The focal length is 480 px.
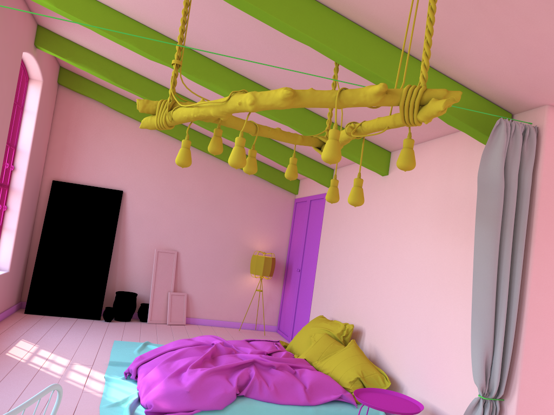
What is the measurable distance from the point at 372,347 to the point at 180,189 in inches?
187

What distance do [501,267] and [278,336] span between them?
5.76 metres

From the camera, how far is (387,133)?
5242 mm

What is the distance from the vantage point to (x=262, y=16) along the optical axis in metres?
3.38

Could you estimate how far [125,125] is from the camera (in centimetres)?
851

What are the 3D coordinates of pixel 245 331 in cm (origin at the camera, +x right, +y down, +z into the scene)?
(-57, 216, 875)

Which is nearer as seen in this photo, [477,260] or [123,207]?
[477,260]

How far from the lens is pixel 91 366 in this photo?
5.37m

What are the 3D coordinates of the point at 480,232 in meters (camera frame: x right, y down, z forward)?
(1.48, 0.14, 3.51)

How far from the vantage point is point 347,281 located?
6.40 metres

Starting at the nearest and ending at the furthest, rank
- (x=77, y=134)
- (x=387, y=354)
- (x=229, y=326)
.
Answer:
(x=387, y=354), (x=77, y=134), (x=229, y=326)

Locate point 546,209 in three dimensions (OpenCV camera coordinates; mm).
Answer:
(1958, -23, 3483)

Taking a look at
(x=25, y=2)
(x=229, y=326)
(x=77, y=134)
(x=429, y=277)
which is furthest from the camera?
(x=229, y=326)

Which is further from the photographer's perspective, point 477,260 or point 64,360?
point 64,360

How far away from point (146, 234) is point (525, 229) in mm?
6559

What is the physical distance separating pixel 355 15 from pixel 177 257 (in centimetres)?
619

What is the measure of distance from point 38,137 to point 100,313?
118 inches

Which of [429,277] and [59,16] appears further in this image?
[59,16]

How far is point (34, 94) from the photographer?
7181mm

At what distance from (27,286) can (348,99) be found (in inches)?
293

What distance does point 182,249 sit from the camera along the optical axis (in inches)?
343

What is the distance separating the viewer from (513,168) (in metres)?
3.49

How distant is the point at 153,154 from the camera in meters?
8.63
